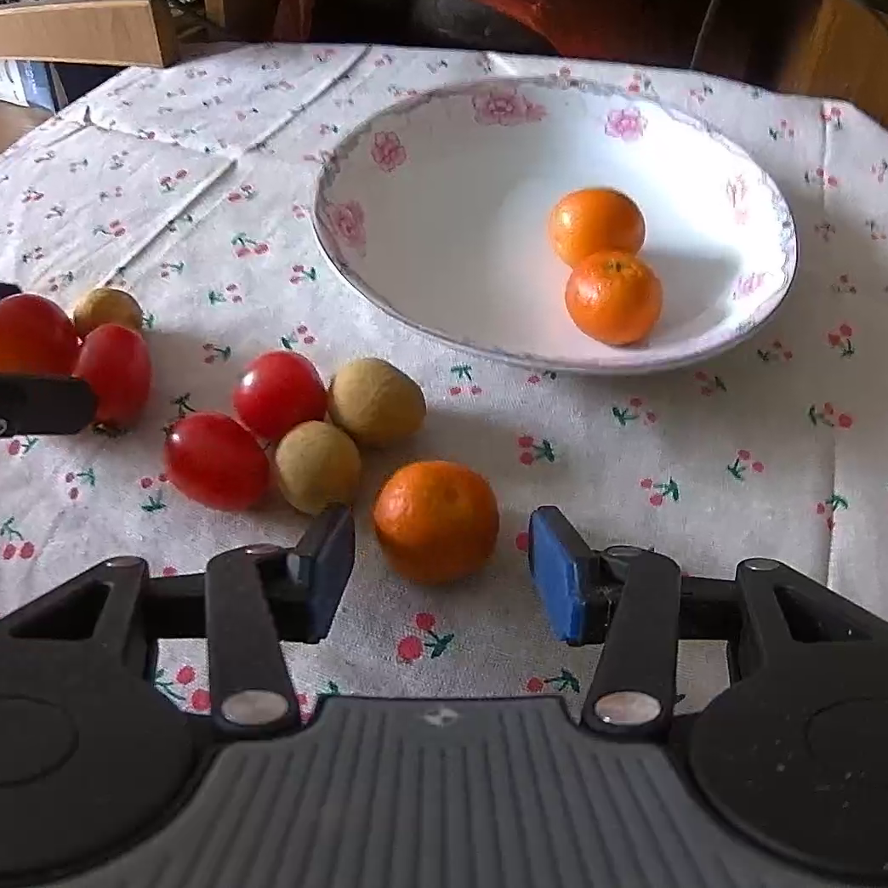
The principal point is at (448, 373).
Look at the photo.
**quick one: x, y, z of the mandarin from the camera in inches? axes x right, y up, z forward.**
(0.0, -1.4, 5.9)

